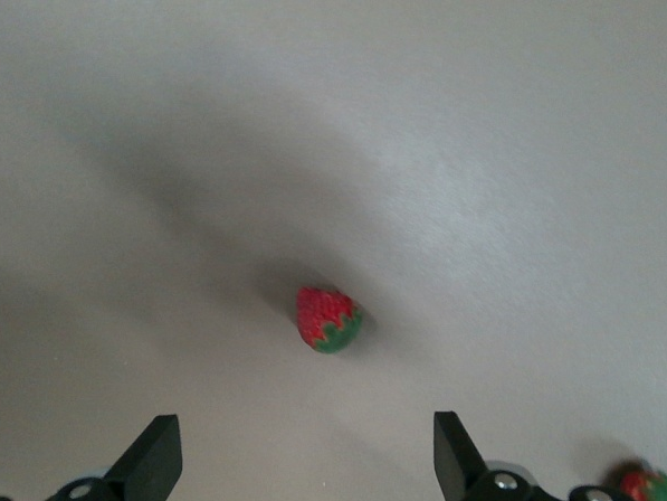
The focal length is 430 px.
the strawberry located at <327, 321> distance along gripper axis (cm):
5.1
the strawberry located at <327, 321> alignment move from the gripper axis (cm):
0.7 right, then 2.9 up
